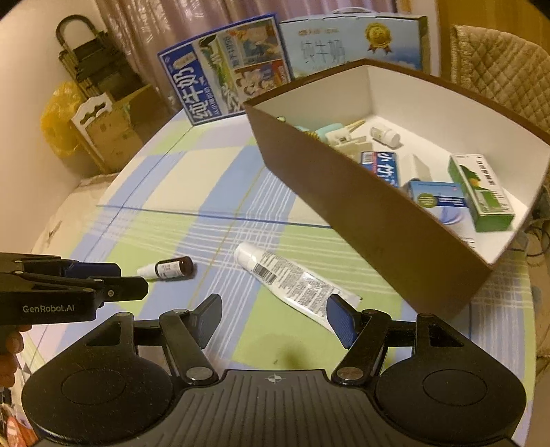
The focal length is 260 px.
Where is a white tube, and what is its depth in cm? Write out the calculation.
Pixel: (291, 281)
Endpoints: (283, 301), (303, 266)
Apparent size = √((303 − 283)² + (301 − 266)²) = 40 px
Real size ≈ 4.1 cm
Depth = focal length × real size ÷ apparent size = 260 × 4.1 ÷ 40 = 26.6 cm
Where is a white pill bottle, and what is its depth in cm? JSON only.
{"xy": [384, 136], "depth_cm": 34.9}
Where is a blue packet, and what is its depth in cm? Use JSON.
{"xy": [437, 199], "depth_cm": 22.8}
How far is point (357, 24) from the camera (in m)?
0.299
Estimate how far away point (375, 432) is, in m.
0.037
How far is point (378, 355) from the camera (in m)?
0.065
